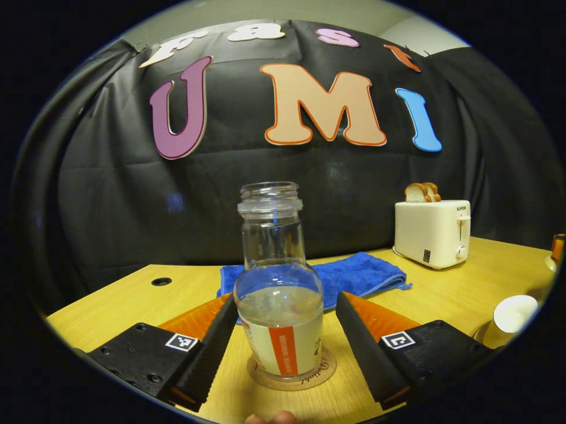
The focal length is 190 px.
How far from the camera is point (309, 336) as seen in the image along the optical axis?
93 mm

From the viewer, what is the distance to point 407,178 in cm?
44.5

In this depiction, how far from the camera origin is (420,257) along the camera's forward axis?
0.322 m

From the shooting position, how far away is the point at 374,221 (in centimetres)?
45.7

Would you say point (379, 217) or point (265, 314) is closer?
point (265, 314)

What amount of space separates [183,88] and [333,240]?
650 millimetres

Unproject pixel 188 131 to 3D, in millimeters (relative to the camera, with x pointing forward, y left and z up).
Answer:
(371, 225, 218)

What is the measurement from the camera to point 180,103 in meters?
0.377

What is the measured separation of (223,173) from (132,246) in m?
0.397

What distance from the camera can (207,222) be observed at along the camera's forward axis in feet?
1.445

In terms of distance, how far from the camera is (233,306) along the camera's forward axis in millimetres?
126

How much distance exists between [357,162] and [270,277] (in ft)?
1.402

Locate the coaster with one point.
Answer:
[292,384]

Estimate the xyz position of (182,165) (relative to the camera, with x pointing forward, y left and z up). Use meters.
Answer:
(0.423, 0.258, 0.136)

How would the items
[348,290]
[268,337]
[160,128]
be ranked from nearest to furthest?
[268,337]
[348,290]
[160,128]

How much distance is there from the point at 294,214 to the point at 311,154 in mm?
363

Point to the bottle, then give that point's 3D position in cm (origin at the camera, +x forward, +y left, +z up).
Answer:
[279,282], at (9.6, 0.2, -4.4)

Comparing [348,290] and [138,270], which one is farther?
[138,270]

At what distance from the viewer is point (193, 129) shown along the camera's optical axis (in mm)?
361
